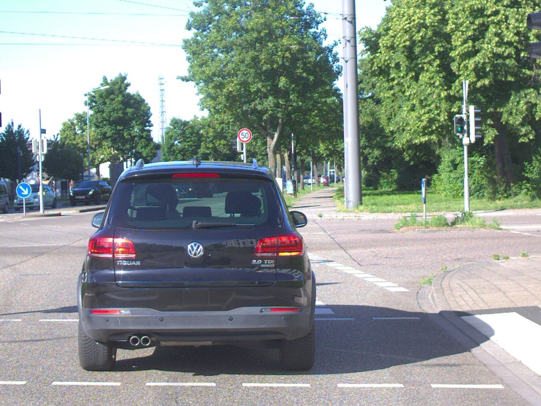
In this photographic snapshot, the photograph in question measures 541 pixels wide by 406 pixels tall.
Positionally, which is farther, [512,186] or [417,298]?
[512,186]

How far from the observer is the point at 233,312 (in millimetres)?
8601

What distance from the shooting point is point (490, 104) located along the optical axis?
4082cm

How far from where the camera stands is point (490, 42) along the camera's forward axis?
40.9m

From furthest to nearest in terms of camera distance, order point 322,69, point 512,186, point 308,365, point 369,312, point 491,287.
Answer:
point 322,69 > point 512,186 > point 491,287 > point 369,312 > point 308,365

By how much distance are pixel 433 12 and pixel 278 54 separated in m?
16.8

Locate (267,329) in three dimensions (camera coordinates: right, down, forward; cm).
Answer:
(-2, 89, 849)

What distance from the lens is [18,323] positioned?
12.7 metres

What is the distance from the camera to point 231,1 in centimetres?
6038

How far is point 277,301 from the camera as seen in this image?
27.9 ft

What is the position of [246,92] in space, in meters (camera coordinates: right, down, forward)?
(-1.14, -5.30, 58.33)

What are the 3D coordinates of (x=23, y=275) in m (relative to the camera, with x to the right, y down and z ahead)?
(-3.83, 1.12, 18.58)

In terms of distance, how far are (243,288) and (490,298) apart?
6.26 m

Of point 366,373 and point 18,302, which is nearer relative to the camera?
point 366,373

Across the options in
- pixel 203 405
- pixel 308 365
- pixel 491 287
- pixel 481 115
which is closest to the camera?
pixel 203 405

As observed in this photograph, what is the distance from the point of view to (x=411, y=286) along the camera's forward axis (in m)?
16.6

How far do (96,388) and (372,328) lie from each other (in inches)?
166

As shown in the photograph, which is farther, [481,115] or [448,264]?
[481,115]

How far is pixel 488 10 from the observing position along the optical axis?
3990 cm

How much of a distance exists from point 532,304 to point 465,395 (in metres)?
5.07

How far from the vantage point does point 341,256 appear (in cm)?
2274

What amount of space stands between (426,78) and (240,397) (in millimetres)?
35715

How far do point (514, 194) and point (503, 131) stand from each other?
309cm
